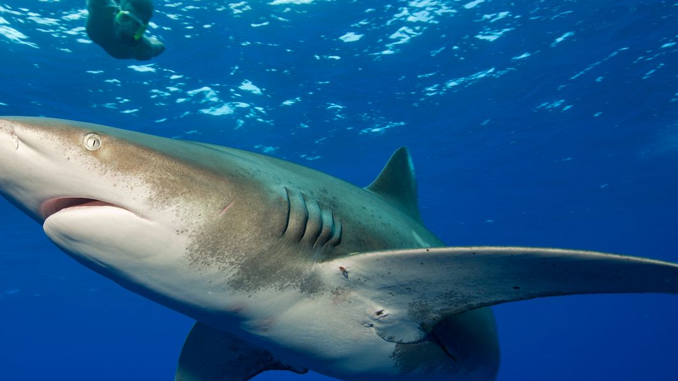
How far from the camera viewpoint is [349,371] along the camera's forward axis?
3167 millimetres

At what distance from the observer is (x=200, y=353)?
3.66m

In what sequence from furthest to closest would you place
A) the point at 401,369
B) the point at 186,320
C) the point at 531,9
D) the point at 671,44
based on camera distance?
the point at 186,320 → the point at 671,44 → the point at 531,9 → the point at 401,369

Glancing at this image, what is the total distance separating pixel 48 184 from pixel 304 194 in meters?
1.23

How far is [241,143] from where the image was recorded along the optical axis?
19.1 metres

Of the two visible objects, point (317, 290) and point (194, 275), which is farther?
point (317, 290)

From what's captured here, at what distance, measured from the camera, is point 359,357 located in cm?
298

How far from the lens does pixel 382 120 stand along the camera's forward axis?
18518 millimetres

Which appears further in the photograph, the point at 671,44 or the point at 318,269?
the point at 671,44

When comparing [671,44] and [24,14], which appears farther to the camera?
[671,44]

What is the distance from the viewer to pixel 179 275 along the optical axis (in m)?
2.07

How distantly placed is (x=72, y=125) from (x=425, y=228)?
10.4 ft

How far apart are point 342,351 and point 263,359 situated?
116 centimetres

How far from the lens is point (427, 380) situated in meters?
3.60

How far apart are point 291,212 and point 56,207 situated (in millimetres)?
1038

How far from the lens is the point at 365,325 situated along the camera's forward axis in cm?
275

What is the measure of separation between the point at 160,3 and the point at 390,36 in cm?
627

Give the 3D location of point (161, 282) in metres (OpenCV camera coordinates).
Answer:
(-0.79, 0.41, 2.09)

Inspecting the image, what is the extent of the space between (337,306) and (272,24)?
11.6 m

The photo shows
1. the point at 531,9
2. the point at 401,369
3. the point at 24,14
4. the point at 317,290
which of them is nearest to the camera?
the point at 317,290

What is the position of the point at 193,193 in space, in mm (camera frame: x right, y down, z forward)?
(-601, 16, 1972)

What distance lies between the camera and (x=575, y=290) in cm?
240

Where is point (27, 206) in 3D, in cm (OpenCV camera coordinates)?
(-129, 7, 191)
